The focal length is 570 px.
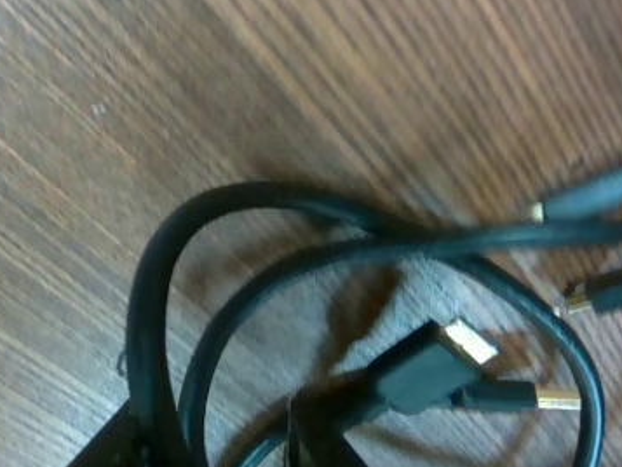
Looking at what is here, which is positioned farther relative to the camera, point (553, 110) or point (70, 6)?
point (553, 110)

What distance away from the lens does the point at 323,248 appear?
126 mm

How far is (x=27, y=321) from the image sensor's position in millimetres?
117

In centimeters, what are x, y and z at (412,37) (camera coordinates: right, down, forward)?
(1.9, -3.8, 11.4)

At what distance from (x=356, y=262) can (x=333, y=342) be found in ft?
0.083

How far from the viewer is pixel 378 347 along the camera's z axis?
5.79 inches

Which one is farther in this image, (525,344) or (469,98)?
(525,344)

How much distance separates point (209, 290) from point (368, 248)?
0.119 ft

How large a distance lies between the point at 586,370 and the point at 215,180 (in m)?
0.112

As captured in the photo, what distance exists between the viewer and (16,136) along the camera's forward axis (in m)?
0.099

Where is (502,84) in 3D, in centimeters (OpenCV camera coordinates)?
(3.9, -3.1, 12.4)

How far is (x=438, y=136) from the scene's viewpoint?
125mm

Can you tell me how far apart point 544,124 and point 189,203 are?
0.080m

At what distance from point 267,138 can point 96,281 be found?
0.157 ft

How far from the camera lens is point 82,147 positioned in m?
0.104

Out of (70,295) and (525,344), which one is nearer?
(70,295)

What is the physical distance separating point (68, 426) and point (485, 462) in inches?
4.83

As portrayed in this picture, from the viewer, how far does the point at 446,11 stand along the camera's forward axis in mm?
113

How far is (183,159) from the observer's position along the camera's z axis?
0.111 m

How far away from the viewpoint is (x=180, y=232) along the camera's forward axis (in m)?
0.106

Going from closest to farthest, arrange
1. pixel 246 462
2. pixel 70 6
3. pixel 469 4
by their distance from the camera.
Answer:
pixel 70 6, pixel 469 4, pixel 246 462

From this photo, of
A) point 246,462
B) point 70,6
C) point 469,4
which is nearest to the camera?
point 70,6

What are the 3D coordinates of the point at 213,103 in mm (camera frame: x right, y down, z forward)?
(-19, -25, 108)
